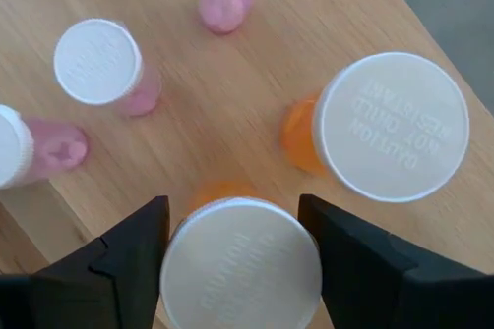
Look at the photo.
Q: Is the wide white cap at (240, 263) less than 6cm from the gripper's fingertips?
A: yes
